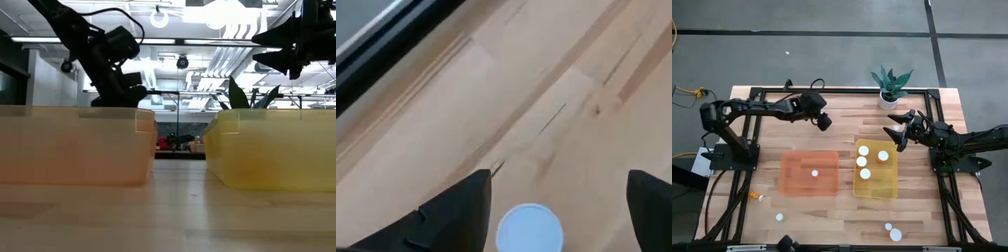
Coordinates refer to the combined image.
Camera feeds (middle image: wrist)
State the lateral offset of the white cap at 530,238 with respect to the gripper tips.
Left: 0.012 m.
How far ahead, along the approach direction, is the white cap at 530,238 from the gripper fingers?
Roughly 0.006 m.
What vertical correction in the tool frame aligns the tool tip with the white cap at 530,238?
Down: 0.027 m.
